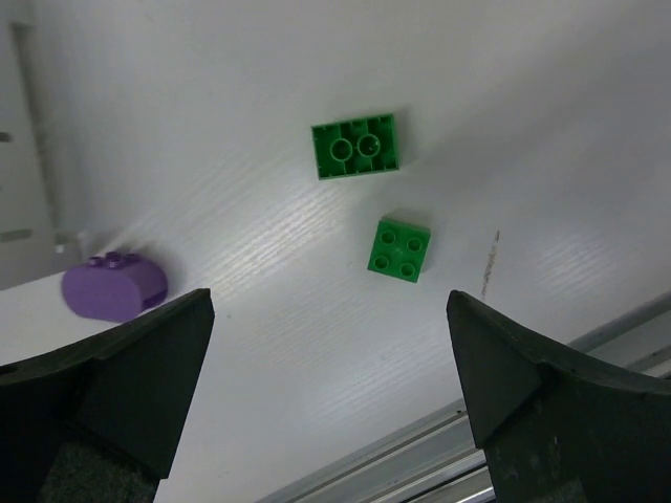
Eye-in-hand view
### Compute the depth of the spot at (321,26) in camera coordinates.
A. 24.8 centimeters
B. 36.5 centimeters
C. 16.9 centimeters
A

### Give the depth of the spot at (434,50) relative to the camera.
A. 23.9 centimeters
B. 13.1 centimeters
A

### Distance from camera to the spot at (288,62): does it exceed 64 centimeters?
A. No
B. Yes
A

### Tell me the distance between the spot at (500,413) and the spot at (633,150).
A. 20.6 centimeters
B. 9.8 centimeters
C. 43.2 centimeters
A

